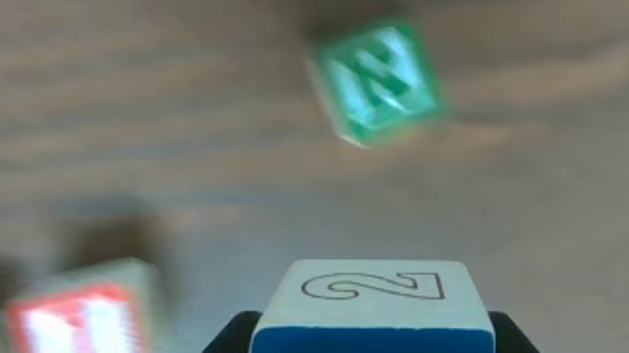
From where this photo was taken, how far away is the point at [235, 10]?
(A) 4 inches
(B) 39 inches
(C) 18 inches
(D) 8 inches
(D)
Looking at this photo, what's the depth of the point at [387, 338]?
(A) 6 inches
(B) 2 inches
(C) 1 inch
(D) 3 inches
(D)
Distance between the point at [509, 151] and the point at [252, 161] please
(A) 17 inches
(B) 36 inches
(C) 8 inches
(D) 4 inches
(D)
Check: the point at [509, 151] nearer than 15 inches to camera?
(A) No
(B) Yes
(B)
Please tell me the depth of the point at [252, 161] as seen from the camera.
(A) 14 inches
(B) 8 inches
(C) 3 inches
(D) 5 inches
(B)
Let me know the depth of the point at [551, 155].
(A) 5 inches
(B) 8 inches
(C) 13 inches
(B)
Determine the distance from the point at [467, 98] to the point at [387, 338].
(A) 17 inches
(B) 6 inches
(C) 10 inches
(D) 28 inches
(B)
